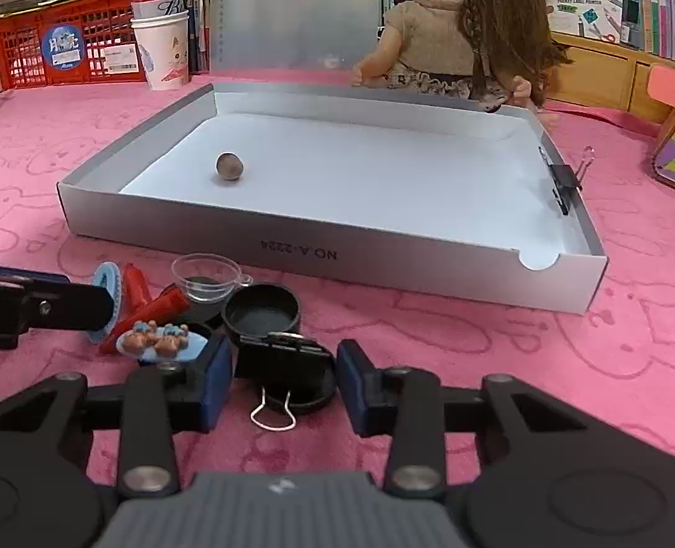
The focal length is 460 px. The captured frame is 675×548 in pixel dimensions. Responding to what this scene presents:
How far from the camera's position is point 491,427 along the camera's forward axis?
0.079m

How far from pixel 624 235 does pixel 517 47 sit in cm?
21.0

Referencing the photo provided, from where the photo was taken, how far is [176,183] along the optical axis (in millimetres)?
306

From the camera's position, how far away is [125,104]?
47.8 centimetres

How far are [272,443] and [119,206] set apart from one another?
15.4 cm

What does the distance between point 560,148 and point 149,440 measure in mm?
426

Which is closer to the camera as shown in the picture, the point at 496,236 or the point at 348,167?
the point at 496,236

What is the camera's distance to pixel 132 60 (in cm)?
56.5

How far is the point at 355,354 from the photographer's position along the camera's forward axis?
0.123 m

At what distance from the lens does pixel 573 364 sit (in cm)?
18.7

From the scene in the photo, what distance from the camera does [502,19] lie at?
353 millimetres

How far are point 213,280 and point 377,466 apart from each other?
110 mm

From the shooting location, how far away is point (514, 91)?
38.0 cm

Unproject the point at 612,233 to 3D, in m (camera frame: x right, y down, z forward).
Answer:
(0.188, -0.023, 0.273)

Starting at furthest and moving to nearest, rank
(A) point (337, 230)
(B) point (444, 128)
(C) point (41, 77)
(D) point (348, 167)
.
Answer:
1. (C) point (41, 77)
2. (B) point (444, 128)
3. (D) point (348, 167)
4. (A) point (337, 230)

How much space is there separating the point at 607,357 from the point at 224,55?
0.551 metres

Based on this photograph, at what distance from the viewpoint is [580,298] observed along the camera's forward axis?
205mm

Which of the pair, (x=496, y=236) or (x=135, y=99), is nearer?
(x=496, y=236)

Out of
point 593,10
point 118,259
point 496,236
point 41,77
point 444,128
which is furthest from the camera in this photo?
point 41,77

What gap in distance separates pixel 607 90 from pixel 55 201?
1.930ft

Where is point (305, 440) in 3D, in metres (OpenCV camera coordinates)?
(-0.011, 0.060, 0.160)

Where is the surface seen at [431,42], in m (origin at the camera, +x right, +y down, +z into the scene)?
(0.099, -0.227, 0.412)

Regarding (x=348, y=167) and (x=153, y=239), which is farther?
(x=348, y=167)
